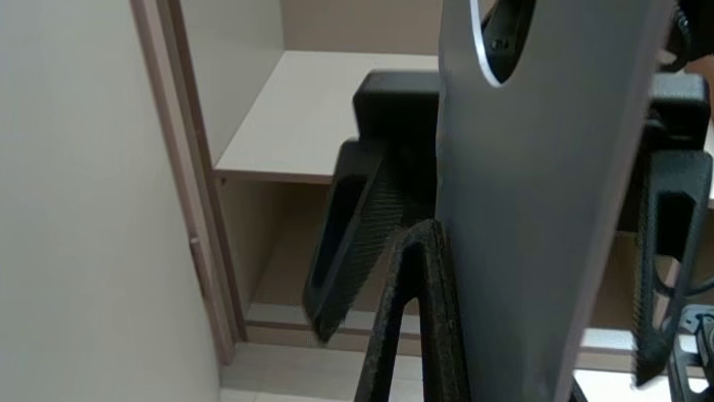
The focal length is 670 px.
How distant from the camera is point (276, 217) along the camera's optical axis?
4.978 feet

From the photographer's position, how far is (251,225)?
51.65 inches

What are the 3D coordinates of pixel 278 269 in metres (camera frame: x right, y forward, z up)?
(-0.169, 1.447, -0.152)

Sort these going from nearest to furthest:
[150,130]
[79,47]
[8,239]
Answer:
[8,239] → [79,47] → [150,130]

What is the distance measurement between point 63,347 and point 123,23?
1.457 feet

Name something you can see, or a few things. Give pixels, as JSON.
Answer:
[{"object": "card", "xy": [551, 232]}]

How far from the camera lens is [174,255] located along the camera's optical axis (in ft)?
3.187

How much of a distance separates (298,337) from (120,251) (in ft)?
2.033

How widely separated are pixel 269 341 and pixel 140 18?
66.8 centimetres

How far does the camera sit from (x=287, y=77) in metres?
1.375

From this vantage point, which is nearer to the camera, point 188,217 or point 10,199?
point 10,199

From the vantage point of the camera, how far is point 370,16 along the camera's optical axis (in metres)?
1.394

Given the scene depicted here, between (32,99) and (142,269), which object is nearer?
(32,99)

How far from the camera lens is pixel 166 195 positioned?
3.137 feet

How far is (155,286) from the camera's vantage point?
2.787 feet

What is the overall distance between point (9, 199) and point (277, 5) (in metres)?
0.965

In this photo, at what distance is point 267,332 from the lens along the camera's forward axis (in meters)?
1.317

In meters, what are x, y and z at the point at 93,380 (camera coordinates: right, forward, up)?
(-0.245, 0.613, -0.167)
